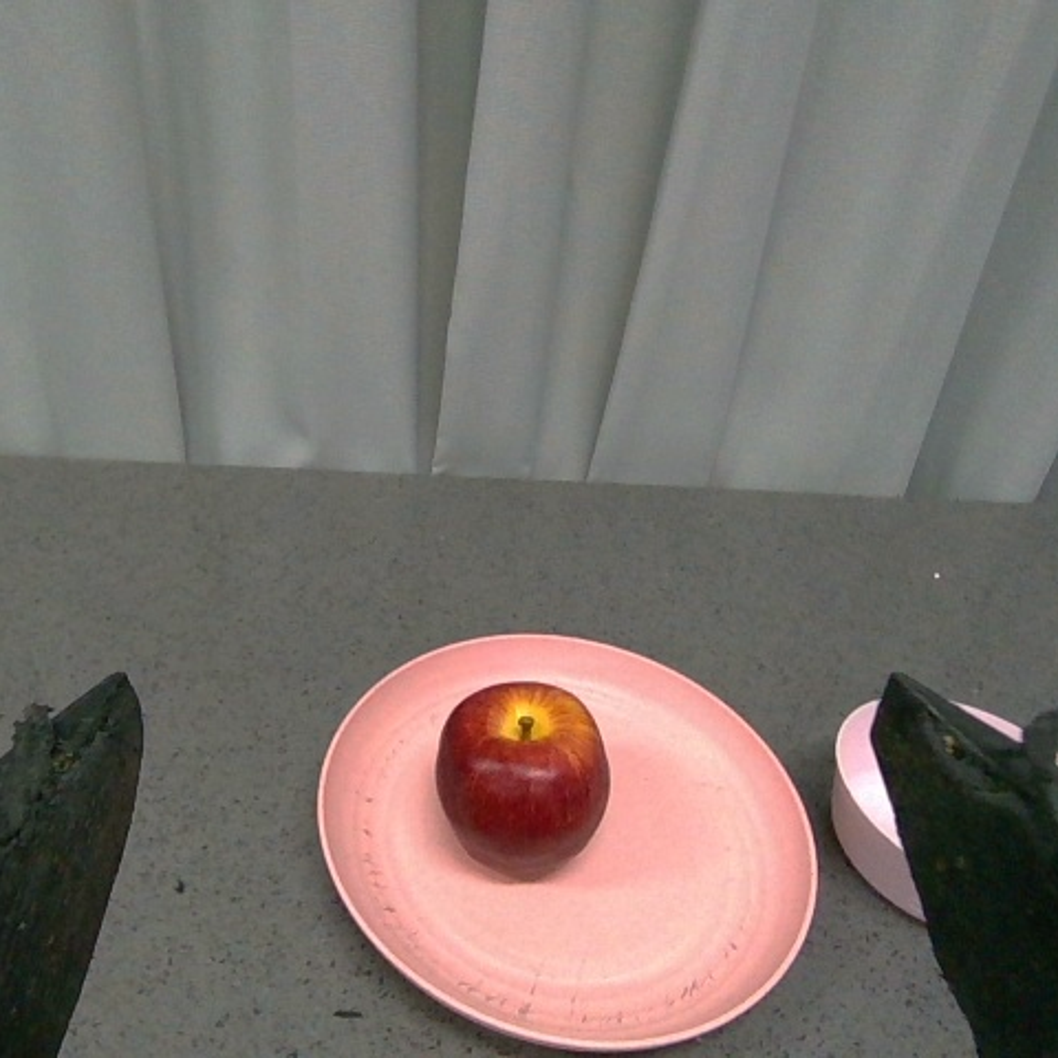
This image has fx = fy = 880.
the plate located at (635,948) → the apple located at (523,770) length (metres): 0.094
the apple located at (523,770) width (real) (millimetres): 73
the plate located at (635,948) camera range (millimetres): 376
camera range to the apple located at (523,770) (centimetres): 36.8
